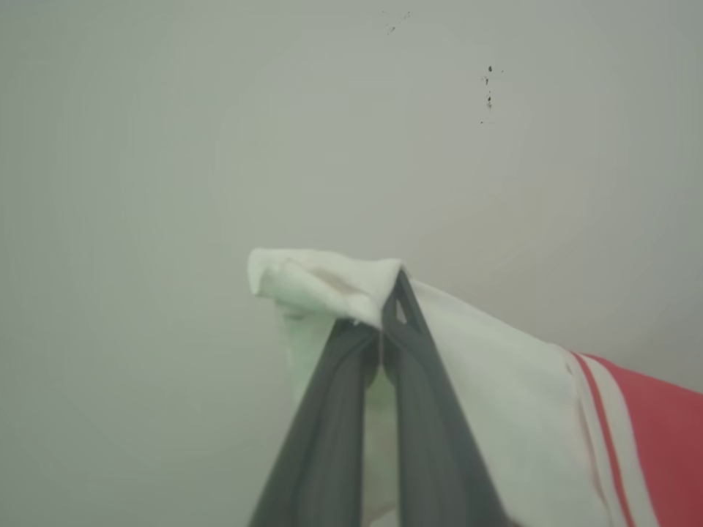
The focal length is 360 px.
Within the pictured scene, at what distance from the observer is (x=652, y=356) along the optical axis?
341 millimetres

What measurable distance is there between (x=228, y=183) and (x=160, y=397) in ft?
0.729

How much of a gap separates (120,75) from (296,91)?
0.523ft

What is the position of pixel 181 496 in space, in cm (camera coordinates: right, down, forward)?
(-17.8, 24.6, 39.7)

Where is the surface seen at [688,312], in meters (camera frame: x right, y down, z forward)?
(0.351, 0.053, 0.330)

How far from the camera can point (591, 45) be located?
35.8 centimetres

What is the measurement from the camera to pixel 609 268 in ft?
1.073

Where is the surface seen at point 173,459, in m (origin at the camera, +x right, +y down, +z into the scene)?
(-0.182, 0.201, 0.389)

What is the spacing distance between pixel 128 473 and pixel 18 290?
212 millimetres

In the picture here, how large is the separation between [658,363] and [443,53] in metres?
0.402

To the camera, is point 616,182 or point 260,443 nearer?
point 616,182

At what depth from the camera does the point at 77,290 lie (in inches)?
14.21

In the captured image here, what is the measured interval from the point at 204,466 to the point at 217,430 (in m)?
0.045

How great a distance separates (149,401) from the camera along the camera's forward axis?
0.378m

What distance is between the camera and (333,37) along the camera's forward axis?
13.95 inches

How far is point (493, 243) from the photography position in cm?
32.9

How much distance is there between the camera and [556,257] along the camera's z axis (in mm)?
328

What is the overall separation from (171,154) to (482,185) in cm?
28.2

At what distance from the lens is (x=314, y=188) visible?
33.1cm
